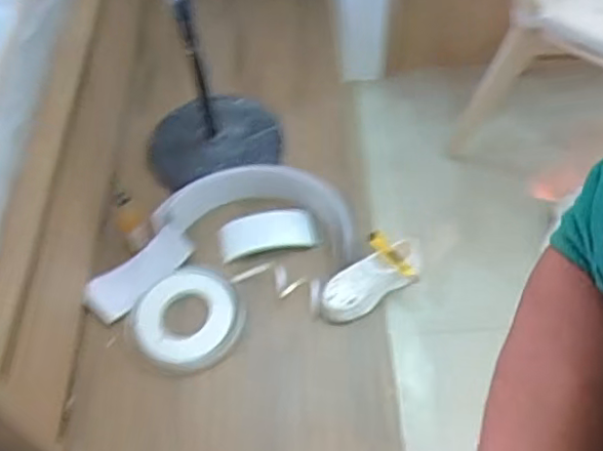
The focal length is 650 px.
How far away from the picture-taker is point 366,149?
71.08 inches

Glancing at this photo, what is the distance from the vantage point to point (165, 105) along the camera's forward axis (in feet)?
5.877

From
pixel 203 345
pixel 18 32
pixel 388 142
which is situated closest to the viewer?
pixel 18 32

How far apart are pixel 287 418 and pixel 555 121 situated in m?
1.091

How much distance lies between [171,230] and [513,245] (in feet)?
2.924

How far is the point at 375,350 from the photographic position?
145.9 centimetres

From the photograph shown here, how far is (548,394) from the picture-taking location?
31.4 centimetres

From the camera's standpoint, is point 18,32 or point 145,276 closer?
point 18,32

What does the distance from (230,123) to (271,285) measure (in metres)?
0.535

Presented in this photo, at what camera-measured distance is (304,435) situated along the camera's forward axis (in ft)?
4.461

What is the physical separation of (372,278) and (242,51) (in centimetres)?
77.8

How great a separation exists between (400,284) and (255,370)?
376 millimetres

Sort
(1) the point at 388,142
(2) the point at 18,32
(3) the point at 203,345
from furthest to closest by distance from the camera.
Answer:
(1) the point at 388,142 > (3) the point at 203,345 > (2) the point at 18,32

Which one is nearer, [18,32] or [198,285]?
[18,32]

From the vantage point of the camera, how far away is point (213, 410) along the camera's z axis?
1.376 m

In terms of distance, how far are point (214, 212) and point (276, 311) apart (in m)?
0.313

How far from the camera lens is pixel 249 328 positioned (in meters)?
1.489

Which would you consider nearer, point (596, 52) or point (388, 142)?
point (596, 52)

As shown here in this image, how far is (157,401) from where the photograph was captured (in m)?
1.351

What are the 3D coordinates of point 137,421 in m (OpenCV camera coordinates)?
(-0.331, 0.398, 1.309)

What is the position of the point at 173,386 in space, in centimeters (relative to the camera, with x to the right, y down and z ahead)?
(-27.4, 34.7, 138.9)

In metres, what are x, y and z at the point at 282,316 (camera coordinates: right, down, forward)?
(-0.044, 0.212, 1.510)

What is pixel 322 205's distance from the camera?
1.626 metres
